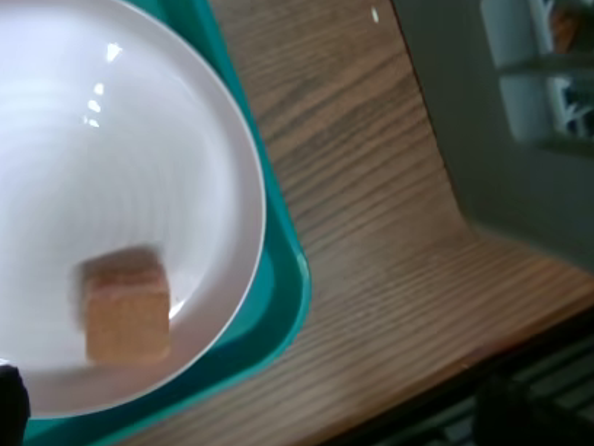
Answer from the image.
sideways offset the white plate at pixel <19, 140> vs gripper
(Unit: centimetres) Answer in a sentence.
I need to move sideways to line up with the white plate at pixel <19, 140>, and the move is 9.7 centimetres left.

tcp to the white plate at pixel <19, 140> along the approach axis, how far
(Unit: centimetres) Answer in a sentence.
Only counting the approach direction, the white plate at pixel <19, 140> is forward of the fingertip plane by 12.2 centimetres.

